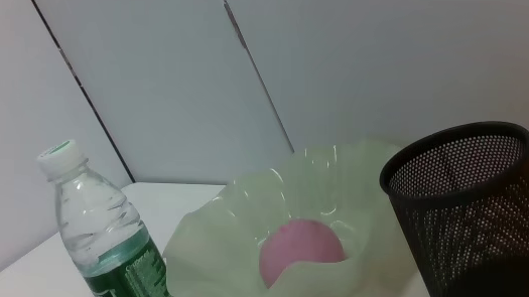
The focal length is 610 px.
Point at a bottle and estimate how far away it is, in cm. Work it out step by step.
Location: (111, 248)
Edges: (76, 266), (145, 228)
Apparent span = √((145 − 76)² + (266 − 228)²) = 79 px
Physical span ≈ 5.7 cm
Distance from the camera = focal length × physical span ÷ apparent span = 610 × 5.7 ÷ 79 = 44.0 cm
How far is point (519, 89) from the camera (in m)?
0.420
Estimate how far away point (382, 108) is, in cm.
51.4
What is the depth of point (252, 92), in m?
0.625
